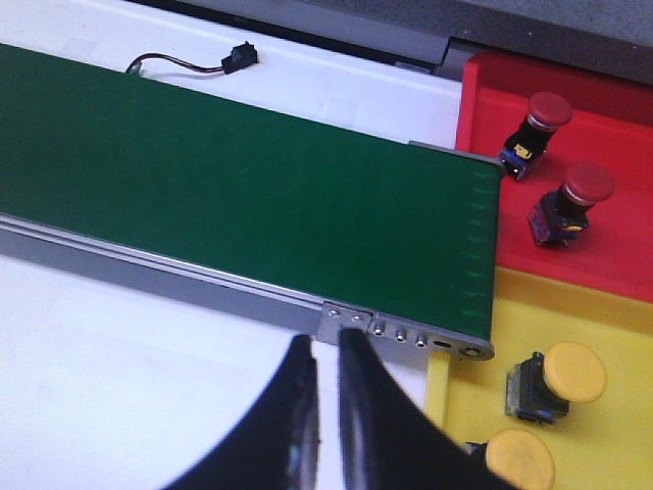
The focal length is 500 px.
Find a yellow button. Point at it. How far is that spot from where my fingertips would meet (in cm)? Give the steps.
Where the fingertips would meet: at (336, 371), depth ≈ 11.7 cm
Yellow button: at (574, 372), depth ≈ 31.0 cm
Forward = object depth - fingertip depth = 31.0 - 11.7 = 19.3 cm
Right of the fingertips ≈ 15.1 cm
Down from the fingertips ≈ 5.3 cm
Distance = √(forward² + right² + down²) = √(19.3² + 15.1² + 5.3²) = 25.1 cm
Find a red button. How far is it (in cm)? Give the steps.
Location: (547, 106)
Edges: (529, 109), (571, 109)
Size in the image = 571 - 529 = 42 px
Physical size ≈ 3.6 cm
Depth = focal length · physical size / size in the image = 500 · 3.6 / 42 = 42.9 cm
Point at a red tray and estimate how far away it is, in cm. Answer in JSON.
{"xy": [608, 132], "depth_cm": 53.3}
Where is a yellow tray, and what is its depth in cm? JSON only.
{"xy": [602, 444], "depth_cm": 36.3}
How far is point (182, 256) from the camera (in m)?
0.335
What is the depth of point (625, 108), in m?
0.530
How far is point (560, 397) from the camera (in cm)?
31.5
